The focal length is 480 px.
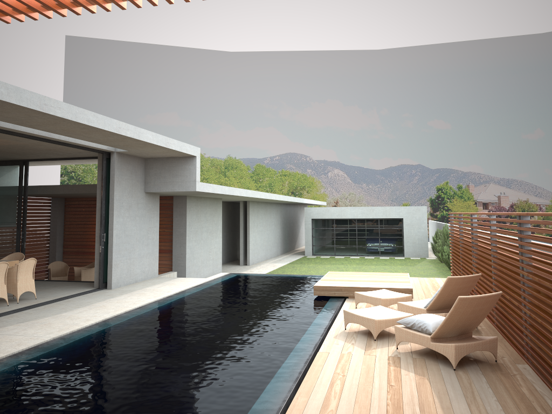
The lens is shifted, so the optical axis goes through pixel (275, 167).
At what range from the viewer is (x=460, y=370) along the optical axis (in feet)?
17.4

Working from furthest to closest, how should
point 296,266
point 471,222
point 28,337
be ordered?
point 296,266, point 471,222, point 28,337

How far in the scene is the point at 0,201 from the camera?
13.1 metres

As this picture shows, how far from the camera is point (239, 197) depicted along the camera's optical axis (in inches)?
674

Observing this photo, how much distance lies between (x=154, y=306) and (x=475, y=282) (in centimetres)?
575

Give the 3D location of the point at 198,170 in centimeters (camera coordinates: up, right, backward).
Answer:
(-8, -206, -1262)

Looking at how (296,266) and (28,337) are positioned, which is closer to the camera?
(28,337)

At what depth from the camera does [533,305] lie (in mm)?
5287

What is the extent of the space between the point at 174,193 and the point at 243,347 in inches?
326

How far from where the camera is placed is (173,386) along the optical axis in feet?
16.1

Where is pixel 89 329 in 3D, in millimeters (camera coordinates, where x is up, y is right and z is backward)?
(-2506, -2878, -7340)

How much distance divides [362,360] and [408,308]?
217 centimetres

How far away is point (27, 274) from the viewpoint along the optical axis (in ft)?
31.7

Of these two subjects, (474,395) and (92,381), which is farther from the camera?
(92,381)

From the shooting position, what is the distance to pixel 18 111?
7016 mm

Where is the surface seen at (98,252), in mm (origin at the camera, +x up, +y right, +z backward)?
(-2030, -4243, -11378)

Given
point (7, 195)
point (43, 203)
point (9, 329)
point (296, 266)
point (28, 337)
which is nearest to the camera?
point (28, 337)

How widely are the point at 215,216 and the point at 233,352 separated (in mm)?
12022

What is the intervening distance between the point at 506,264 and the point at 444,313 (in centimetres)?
117

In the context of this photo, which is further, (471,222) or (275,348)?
(471,222)

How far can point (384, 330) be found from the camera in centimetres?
711

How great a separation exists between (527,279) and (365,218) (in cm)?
2141

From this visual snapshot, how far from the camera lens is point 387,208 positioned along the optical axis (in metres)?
26.6
